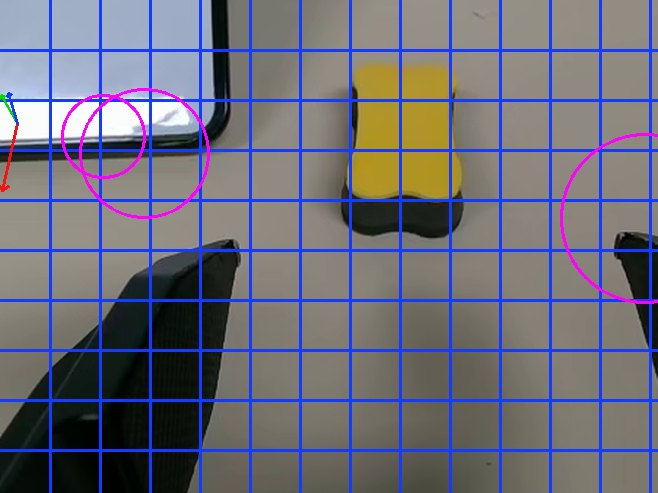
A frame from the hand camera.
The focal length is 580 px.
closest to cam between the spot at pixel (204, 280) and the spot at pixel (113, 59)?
The spot at pixel (204, 280).

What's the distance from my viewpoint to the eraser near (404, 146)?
18.0 centimeters.

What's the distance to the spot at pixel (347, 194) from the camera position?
17.4 centimeters.

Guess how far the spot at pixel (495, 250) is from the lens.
17.6 centimeters.

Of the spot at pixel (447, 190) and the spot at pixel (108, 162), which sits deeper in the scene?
The spot at pixel (108, 162).

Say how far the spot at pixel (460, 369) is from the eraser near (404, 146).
7.0 centimeters.

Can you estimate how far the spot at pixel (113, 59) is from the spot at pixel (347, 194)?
9.1 centimeters.

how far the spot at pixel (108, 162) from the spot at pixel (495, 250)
13.1 centimeters.

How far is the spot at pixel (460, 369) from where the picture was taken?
15.4 centimeters.

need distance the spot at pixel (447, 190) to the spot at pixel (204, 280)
10.2 centimeters.

